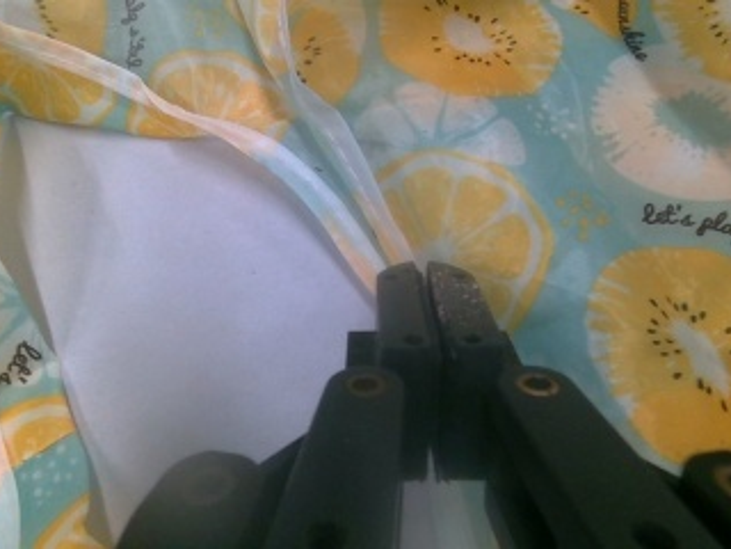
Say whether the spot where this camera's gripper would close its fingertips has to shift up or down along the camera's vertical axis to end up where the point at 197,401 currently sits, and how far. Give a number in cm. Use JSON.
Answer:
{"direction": "down", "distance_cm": 2.4}

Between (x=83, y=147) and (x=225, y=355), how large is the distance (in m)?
0.083

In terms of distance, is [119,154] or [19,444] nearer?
[19,444]

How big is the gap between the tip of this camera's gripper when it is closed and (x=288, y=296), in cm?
3.2

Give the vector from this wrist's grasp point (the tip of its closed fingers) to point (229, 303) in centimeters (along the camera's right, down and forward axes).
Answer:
(-4.5, 0.1, 1.3)

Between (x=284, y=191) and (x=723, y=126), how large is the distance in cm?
10.9

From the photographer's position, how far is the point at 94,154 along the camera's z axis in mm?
149

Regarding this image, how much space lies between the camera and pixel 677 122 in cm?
11.7

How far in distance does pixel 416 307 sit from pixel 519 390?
23 millimetres

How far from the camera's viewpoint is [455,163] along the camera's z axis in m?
0.111

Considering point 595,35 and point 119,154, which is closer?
point 595,35

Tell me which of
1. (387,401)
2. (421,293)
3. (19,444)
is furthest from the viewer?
(19,444)

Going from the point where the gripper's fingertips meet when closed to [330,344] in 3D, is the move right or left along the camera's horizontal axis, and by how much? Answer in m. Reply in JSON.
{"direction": "left", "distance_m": 0.019}

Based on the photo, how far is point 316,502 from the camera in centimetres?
4.9

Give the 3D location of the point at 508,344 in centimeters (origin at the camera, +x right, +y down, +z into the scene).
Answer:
(2.4, 1.1, 8.1)

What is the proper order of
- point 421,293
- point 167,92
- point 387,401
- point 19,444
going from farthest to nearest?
point 167,92
point 19,444
point 421,293
point 387,401

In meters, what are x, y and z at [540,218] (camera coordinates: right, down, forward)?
(0.038, -0.012, 0.106)

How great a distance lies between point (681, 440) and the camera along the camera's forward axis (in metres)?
0.090

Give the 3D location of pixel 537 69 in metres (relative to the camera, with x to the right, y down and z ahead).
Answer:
(0.043, -0.051, 0.123)

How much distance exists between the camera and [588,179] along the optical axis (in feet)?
0.372

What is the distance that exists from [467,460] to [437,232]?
0.134ft

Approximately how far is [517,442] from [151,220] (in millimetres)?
115

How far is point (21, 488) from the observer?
11.1cm

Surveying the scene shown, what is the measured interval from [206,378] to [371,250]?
0.172ft

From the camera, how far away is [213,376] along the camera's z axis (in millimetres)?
120

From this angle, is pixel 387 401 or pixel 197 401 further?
pixel 197 401

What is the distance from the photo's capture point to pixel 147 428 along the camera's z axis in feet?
0.386
